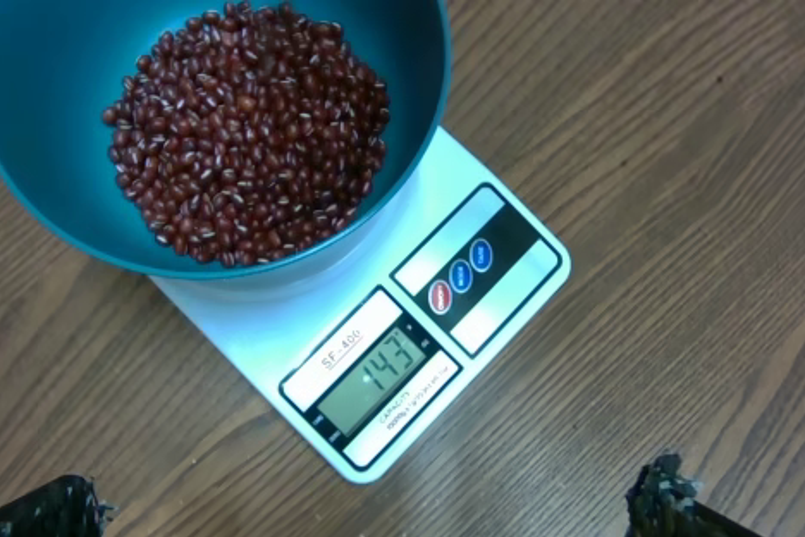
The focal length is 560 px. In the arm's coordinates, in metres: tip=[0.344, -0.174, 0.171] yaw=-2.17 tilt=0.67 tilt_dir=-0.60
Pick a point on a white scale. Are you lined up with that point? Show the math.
White scale: at (362, 329)
Spot straight below the gripper: (366, 460)
Error right in the image ~ -0.003 m
Error up in the image ~ 0.060 m
Image right, in the arm's axes = (cos(yaw), sin(yaw)) = (cos(-2.17), sin(-2.17)) = (-0.564, -0.826)
Image up, in the arm's axes = (-sin(yaw), cos(yaw)) = (0.826, -0.564)
Move = error right * image right + error up * image up = -0.003 * (-0.564, -0.826) + 0.060 * (0.826, -0.564) = (0.051, -0.031) m
New position = tip + move = (0.344, -0.174) + (0.051, -0.031) = (0.395, -0.205) m
Distance to move = sqrt(0.051**2 + (-0.031)**2) = 0.060 m
Lined up (within 0.02 m)? 0.060 >= 0.02, so no
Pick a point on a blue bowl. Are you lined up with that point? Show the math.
Blue bowl: at (55, 49)
Spot straight below the gripper: (366, 460)
Error right in the image ~ -0.128 m
Error up in the image ~ 0.163 m
Image right, in the arm's axes = (cos(yaw), sin(yaw)) = (cos(-2.17), sin(-2.17)) = (-0.564, -0.826)
Image up, in the arm's axes = (-sin(yaw), cos(yaw)) = (0.826, -0.564)
Move = error right * image right + error up * image up = -0.128 * (-0.564, -0.826) + 0.163 * (0.826, -0.564) = (0.207, 0.014) m
New position = tip + move = (0.344, -0.174) + (0.207, 0.014) = (0.551, -0.160) m
Distance to move = sqrt(0.207**2 + 0.014**2) = 0.207 m
Lined up (within 0.02 m)? 0.207 >= 0.02, so no
